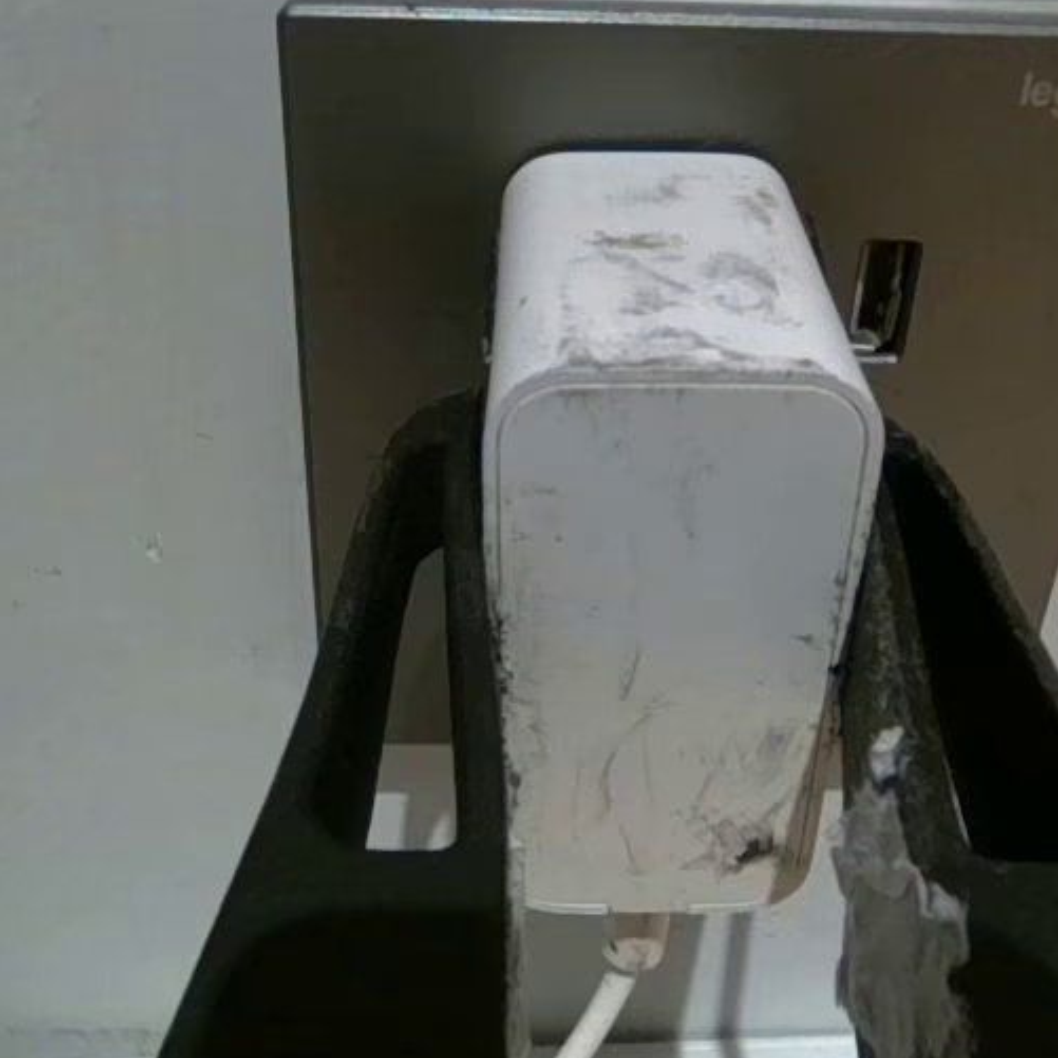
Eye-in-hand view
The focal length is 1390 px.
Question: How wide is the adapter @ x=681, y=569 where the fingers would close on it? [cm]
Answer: Something like 3.0 cm.

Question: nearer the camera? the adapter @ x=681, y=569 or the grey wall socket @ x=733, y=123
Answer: The closer one is the adapter.

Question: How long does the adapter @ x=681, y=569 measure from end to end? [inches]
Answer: Around 2.8 in long.

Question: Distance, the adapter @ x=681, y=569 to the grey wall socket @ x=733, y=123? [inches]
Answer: I get 2.0 in.

